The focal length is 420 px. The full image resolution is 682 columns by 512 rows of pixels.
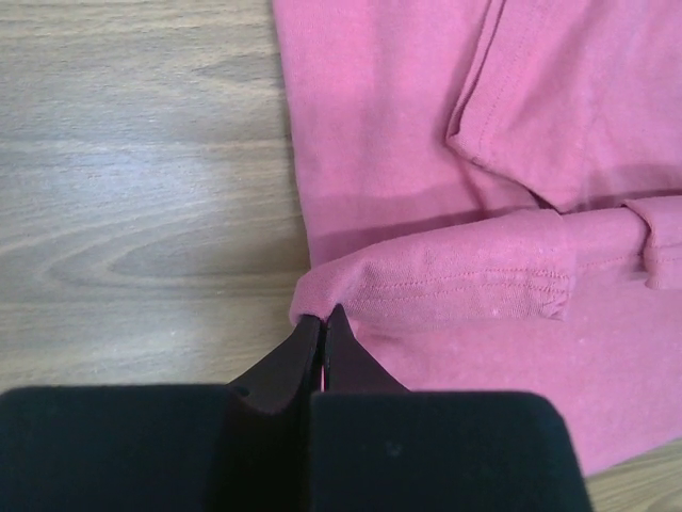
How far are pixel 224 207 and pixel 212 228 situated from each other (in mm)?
11

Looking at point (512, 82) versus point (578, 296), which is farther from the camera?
point (578, 296)

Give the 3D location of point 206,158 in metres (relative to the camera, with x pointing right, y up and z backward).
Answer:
(-0.058, 0.043, -0.174)

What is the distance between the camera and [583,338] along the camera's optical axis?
0.726 ft

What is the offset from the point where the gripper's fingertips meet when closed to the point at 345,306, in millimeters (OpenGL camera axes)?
(7, 2, -1)

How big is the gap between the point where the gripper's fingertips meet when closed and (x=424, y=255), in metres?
0.041

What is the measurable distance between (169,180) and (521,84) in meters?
0.157

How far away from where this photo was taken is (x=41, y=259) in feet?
0.553

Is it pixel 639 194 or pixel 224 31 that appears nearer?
pixel 224 31

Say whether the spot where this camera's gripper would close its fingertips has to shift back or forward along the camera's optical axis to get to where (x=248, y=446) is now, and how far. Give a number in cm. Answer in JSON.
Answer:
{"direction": "back", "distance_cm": 10.7}

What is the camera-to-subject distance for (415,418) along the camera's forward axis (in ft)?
0.107

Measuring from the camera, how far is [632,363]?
233mm

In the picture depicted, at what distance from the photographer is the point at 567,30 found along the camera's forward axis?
18.3 cm

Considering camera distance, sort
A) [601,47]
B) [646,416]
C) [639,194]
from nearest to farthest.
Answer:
[601,47] < [639,194] < [646,416]

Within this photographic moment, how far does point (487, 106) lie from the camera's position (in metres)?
0.180

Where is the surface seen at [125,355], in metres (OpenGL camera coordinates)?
(-0.097, -0.042, -0.184)

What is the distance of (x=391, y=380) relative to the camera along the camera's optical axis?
0.081 metres

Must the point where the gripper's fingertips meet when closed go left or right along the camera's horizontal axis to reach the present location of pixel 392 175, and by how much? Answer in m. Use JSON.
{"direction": "right", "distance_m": 0.028}

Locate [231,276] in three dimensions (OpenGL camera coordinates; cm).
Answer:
(-5.0, -0.7, -18.7)

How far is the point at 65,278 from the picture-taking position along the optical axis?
0.172 metres

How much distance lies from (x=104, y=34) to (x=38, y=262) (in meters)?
0.094

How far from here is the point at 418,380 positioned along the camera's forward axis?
0.657 feet

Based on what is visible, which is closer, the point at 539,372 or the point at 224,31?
the point at 224,31

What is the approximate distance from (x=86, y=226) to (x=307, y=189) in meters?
0.092

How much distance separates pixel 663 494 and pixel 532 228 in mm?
254

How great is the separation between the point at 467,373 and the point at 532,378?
3.9cm

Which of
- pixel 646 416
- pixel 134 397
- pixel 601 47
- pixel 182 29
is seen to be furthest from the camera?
pixel 646 416
